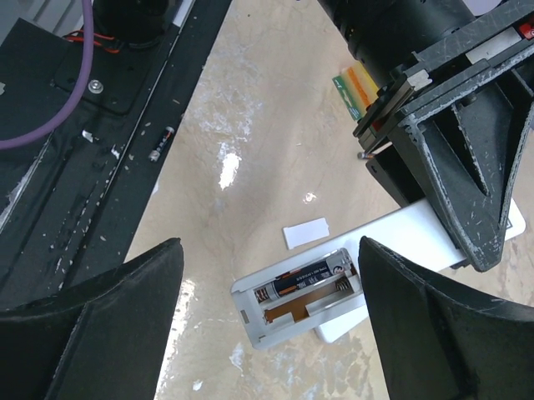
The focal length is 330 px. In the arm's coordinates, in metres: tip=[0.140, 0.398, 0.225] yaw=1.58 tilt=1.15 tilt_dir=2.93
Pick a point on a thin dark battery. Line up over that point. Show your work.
Thin dark battery: at (156, 153)
Where the gripper would land: (181, 262)
Gap right in the image: about -0.033 m
Gap up in the image: about 0.113 m
Image right, in the arm's axes = (cos(yaw), sin(yaw)) = (cos(1.58), sin(1.58)) = (-0.009, 1.000)
Image up, in the arm's axes = (-sin(yaw), cos(yaw)) = (-1.000, -0.009)
Move = gap right * image right + gap up * image up = -0.033 * (-0.009, 1.000) + 0.113 * (-1.000, -0.009) = (-0.113, -0.034) m
Target = tip + move = (0.140, 0.398) + (-0.113, -0.034) = (0.027, 0.364) m
Distance to move = sqrt((-0.113)^2 + (-0.034)^2) = 0.118 m
Lined up before the move (within 0.02 m)? 0.118 >= 0.02, so no
